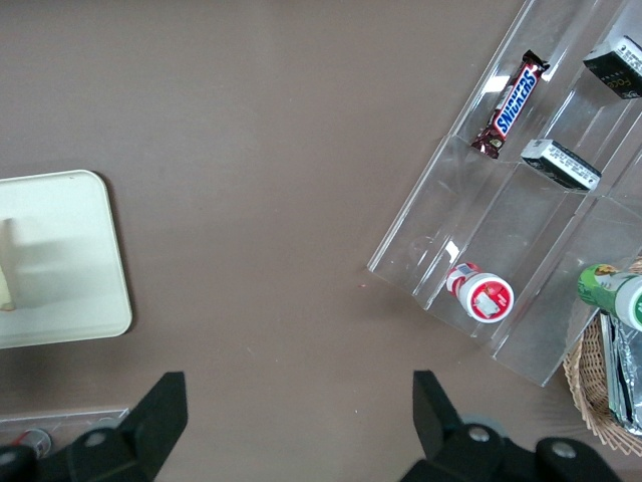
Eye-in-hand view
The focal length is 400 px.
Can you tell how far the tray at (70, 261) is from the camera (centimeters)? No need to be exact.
63 centimeters

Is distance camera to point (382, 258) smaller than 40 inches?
Yes

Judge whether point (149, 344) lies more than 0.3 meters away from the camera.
Yes

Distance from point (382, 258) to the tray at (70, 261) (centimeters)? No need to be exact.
49 centimeters

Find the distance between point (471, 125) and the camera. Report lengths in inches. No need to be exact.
23 inches

